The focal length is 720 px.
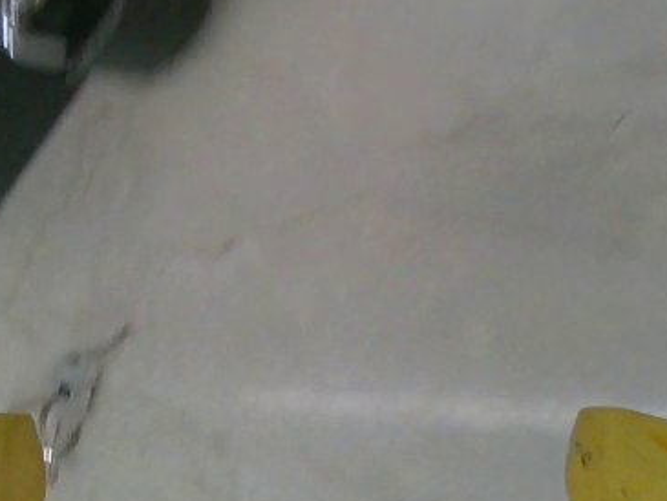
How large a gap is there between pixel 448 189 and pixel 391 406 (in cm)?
6.2

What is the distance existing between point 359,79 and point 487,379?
0.081 m

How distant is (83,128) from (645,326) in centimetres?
16.0

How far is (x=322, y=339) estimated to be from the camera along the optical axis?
0.655 feet

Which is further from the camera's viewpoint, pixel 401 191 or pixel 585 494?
pixel 401 191

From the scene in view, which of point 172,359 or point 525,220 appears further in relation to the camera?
point 172,359

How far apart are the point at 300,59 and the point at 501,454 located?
0.368 feet

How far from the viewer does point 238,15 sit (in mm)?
181

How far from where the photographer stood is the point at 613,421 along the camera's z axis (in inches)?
3.44

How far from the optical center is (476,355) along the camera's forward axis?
184mm

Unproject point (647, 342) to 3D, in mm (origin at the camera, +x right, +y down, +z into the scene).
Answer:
(71, 20, 168)

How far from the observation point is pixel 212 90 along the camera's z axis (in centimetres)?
19.0

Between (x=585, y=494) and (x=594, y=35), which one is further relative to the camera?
(x=594, y=35)

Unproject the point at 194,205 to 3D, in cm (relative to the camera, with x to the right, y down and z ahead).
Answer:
(-4.0, -1.3, 20.3)

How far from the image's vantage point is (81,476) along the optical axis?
0.251 meters

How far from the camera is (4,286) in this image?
0.240 metres

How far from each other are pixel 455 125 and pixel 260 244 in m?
0.063

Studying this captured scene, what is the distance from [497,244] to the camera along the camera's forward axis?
174 mm

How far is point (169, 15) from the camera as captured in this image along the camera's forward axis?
0.580ft

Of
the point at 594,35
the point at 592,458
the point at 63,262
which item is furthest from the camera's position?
the point at 63,262

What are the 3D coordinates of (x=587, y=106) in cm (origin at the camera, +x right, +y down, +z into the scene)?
(5.5, -3.2, 15.8)

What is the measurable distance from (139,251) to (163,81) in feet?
0.172

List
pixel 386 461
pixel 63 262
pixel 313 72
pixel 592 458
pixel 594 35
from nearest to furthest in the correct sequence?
pixel 592 458 < pixel 594 35 < pixel 313 72 < pixel 386 461 < pixel 63 262
